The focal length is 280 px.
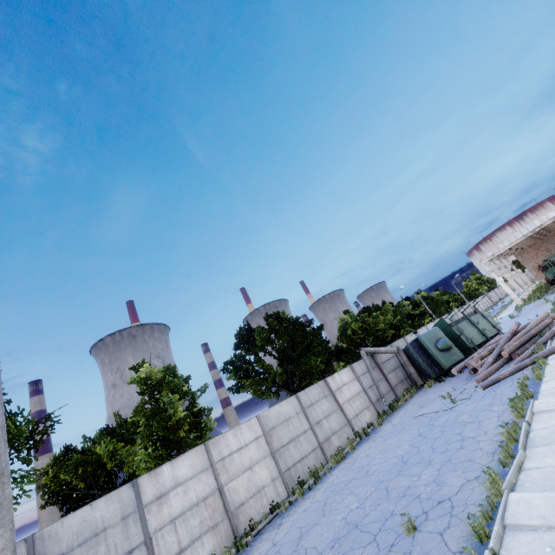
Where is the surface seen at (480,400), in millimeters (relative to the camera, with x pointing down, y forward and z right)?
(5334, 12062, 8840)

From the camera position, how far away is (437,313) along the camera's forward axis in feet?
191

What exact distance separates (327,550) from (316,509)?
3.00 m

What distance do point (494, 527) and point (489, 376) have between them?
11.9 m

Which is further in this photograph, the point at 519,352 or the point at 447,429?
the point at 519,352

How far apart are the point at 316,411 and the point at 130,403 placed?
79.5 meters

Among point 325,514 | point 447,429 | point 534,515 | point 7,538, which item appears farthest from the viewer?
point 447,429

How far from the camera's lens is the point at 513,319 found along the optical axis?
3081 cm

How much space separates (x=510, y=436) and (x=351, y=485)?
18.9ft

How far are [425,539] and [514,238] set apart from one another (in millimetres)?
46118

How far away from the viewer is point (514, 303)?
49125mm

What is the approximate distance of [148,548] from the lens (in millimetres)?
9398

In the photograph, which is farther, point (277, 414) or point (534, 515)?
point (277, 414)

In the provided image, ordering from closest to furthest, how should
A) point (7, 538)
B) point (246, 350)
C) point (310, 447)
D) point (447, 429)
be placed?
point (7, 538) → point (447, 429) → point (310, 447) → point (246, 350)

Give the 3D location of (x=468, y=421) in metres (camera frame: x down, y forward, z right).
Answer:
(5.48, 10.60, 7.31)

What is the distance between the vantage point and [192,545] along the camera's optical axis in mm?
10055

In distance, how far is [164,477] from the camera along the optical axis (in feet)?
35.3

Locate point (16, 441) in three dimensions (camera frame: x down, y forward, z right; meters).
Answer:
(6.17, 10.41, -9.81)

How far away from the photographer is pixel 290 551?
26.9 ft

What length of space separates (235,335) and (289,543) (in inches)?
588

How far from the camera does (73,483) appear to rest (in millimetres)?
12461

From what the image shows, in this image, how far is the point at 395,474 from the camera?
9.42 meters

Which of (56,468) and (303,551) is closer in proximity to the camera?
(303,551)
